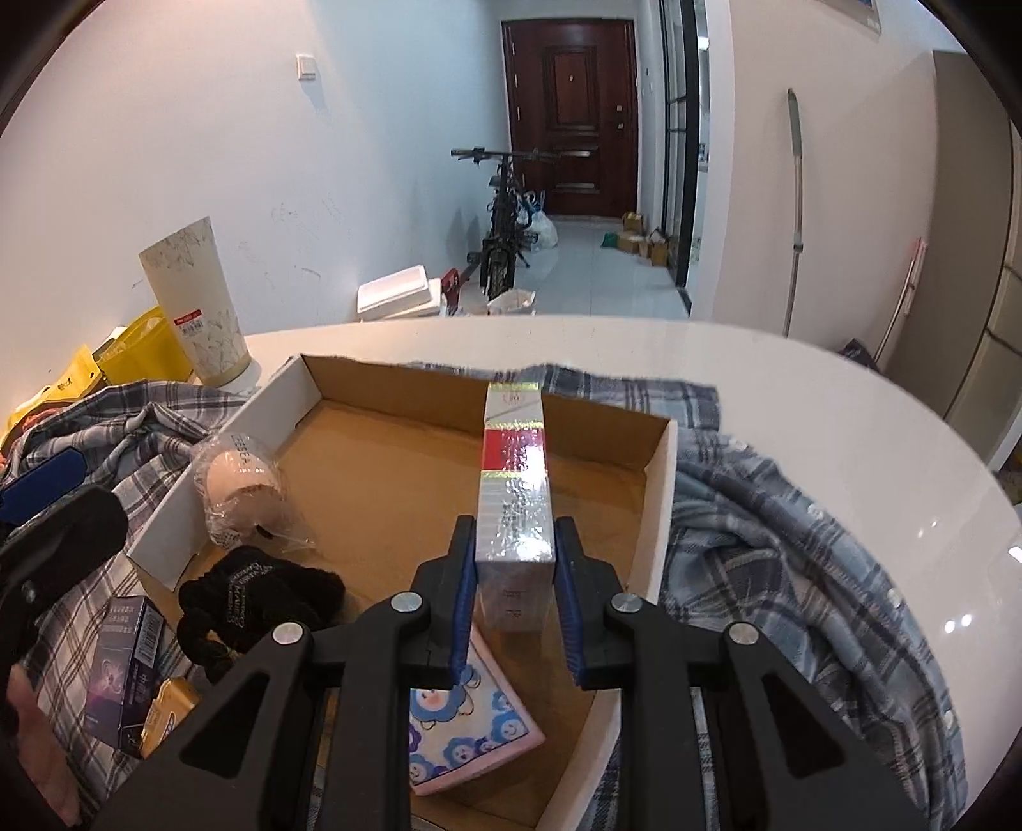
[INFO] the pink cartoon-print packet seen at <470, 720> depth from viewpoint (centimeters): 10.3
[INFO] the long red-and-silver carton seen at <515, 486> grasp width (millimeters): 23
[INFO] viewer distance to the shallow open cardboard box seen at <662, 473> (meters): 0.156
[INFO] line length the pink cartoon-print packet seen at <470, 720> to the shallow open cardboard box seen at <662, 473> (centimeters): 12.1
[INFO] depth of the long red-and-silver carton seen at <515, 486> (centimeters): 12.5
